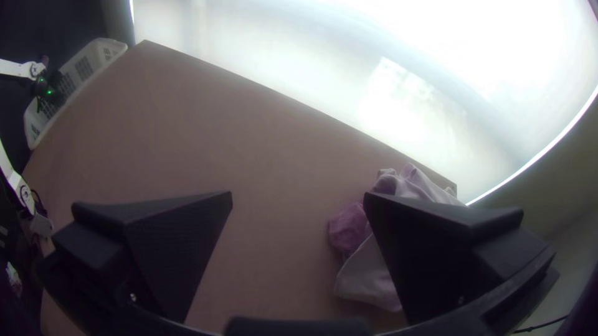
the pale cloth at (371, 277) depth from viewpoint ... 10.5 in
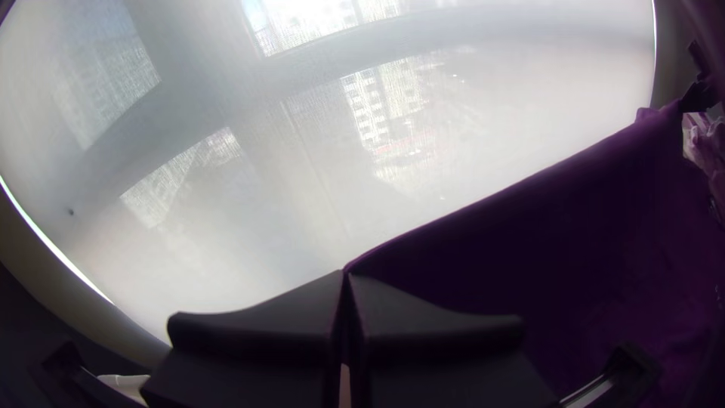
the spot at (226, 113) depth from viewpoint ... 10.6 in
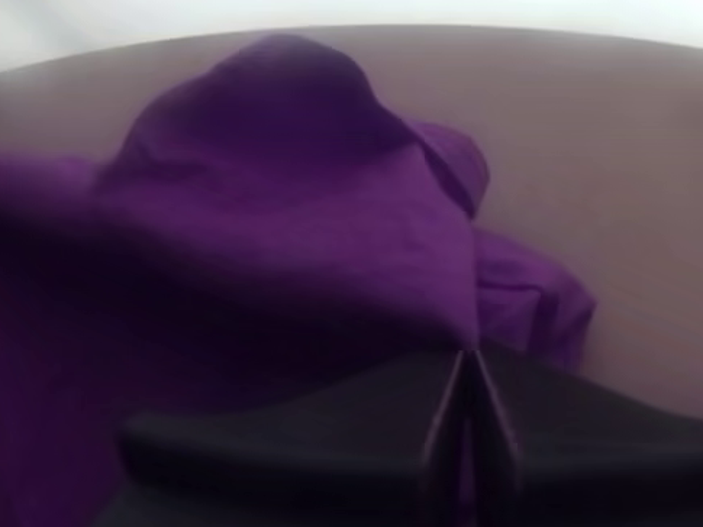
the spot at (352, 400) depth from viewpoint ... 2.5 in
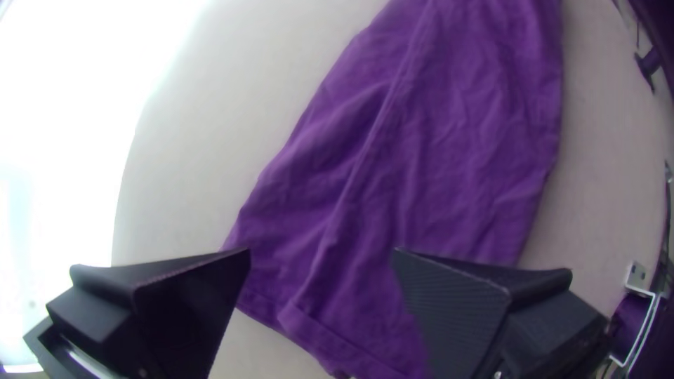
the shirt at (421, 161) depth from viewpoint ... 5.6 in
